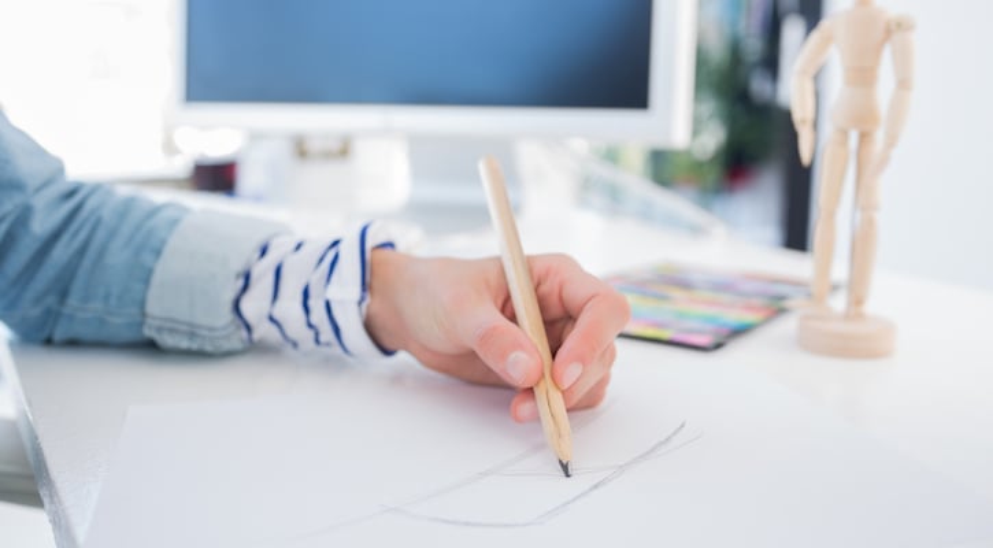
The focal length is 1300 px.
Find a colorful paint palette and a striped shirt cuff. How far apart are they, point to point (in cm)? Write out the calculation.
Colorful paint palette: pixel (701, 303), depth: about 83.2 cm
Striped shirt cuff: pixel (312, 292), depth: about 72.3 cm
Gap across the image: about 23.4 cm
Depth gap = 83.2 - 72.3 = 10.9 cm
Total distance = sqrt(gap across the image^2 + depth gap^2) = sqrt(23.4^2 + 10.9^2) = 25.8 cm
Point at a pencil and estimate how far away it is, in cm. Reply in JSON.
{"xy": [526, 313], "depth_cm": 62.3}
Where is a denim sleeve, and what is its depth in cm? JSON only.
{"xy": [204, 281], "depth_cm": 71.9}
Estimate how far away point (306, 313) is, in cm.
71.7
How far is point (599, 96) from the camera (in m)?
1.031
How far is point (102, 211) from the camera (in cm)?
74.2
